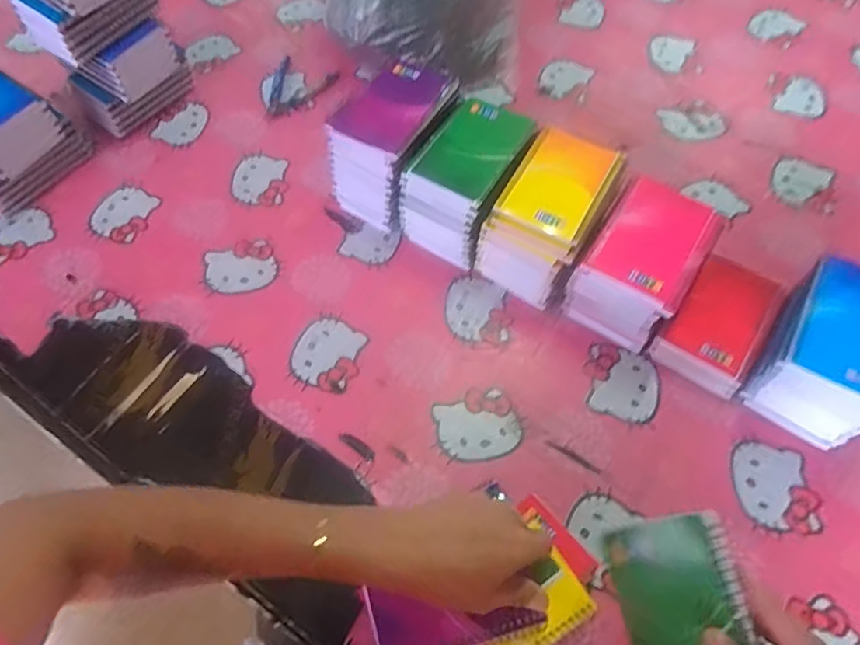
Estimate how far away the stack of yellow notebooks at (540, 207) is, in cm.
63.8
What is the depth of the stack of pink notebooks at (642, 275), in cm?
60.7
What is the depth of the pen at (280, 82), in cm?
82.7
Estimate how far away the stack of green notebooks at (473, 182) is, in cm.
66.4
